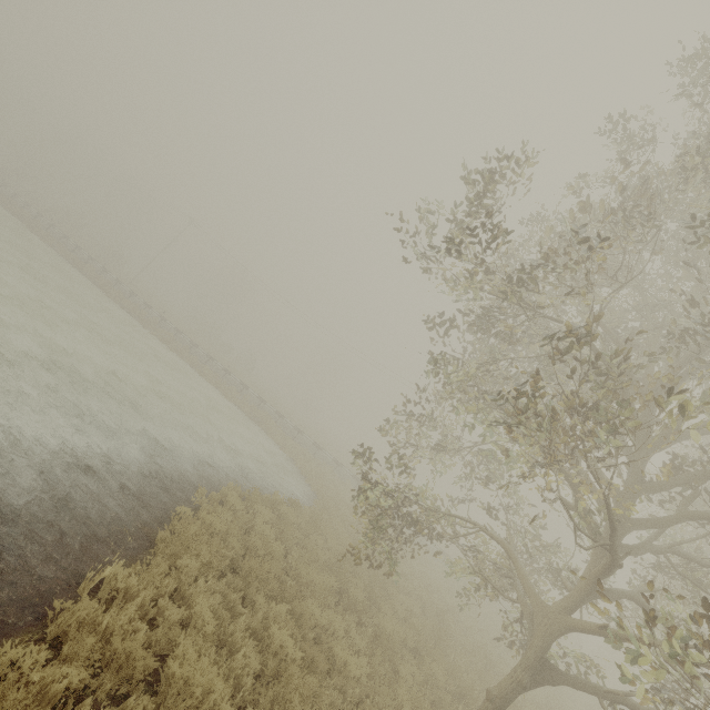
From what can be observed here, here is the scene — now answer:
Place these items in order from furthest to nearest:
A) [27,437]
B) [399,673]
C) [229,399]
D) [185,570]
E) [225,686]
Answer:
[229,399]
[399,673]
[27,437]
[185,570]
[225,686]

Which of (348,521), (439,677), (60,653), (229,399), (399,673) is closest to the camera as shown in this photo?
(60,653)

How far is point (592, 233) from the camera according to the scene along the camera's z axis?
33.0ft

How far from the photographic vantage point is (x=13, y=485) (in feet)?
18.6

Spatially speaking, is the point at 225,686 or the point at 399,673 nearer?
the point at 225,686

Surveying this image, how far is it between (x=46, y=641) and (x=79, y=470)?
12.6 feet

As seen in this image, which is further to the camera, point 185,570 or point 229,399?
point 229,399

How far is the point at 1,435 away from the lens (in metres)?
6.52

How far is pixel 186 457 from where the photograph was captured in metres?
11.4

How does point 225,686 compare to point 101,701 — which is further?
point 225,686

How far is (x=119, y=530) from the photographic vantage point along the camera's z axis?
249 inches

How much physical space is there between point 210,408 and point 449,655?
15850mm

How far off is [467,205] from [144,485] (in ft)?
31.4

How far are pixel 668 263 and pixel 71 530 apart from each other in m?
15.2

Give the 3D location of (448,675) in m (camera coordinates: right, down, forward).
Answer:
(2.58, 8.82, 9.78)

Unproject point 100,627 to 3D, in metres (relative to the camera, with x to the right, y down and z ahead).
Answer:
(-3.09, 3.31, 4.31)

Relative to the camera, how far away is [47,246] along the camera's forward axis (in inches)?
1154

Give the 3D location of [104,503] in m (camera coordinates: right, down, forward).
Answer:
(-4.75, 2.81, 6.73)

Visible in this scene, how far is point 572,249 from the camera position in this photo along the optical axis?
7996 millimetres

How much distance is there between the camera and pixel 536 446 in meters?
6.78

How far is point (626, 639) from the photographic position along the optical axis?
491cm

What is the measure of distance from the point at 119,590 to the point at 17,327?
11008 millimetres

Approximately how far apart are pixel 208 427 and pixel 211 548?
10526 mm
